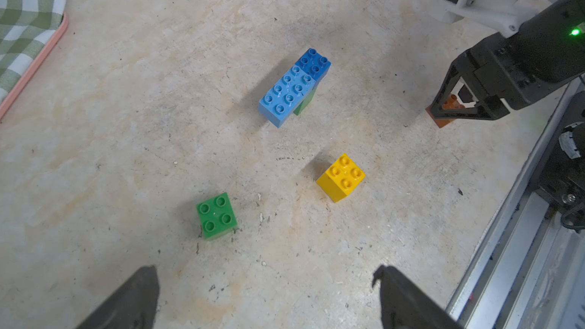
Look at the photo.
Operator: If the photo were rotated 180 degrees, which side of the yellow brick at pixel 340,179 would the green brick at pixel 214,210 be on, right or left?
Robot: Right
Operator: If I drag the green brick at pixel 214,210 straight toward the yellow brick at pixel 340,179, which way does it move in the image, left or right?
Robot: Right
